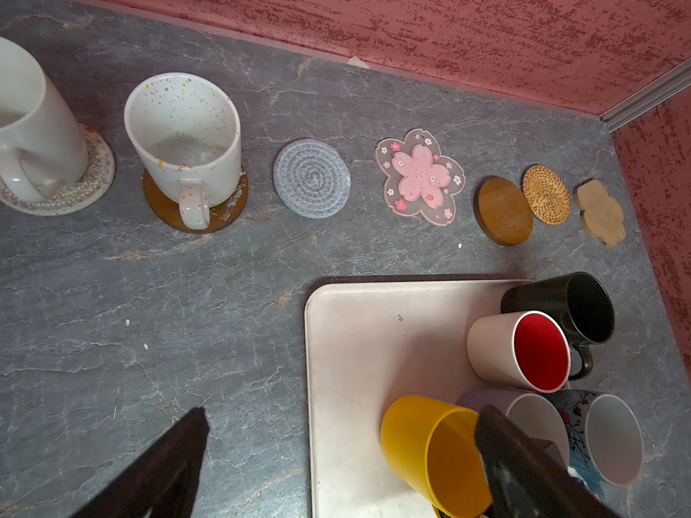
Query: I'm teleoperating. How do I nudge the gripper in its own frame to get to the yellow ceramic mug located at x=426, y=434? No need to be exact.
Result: You'd move 8 centimeters to the right, 16 centimeters down and 10 centimeters forward.
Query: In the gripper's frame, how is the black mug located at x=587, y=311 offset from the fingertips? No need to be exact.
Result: In the end effector's own frame, reaching the black mug located at x=587, y=311 takes a move of 33 centimeters to the right, 15 centimeters down and 25 centimeters forward.
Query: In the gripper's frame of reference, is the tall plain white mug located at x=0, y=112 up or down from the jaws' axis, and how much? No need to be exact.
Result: You'd move 8 centimeters up.
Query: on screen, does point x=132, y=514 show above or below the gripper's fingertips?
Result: In the photo, point x=132, y=514 is below the gripper's fingertips.
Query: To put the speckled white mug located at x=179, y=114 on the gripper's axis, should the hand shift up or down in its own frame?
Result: In gripper coordinates, pointing straight at the speckled white mug located at x=179, y=114 requires the gripper to move up.
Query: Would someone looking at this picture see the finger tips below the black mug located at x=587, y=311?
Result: Yes.
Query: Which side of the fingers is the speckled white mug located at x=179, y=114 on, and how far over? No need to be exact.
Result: 16 centimeters to the left, roughly.
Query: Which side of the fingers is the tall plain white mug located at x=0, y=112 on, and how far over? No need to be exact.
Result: 31 centimeters to the left, roughly.
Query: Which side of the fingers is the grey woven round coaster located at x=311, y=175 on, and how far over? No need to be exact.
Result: 4 centimeters to the left, roughly.
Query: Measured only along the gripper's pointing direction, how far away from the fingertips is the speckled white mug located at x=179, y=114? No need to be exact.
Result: The speckled white mug located at x=179, y=114: 26 centimeters.
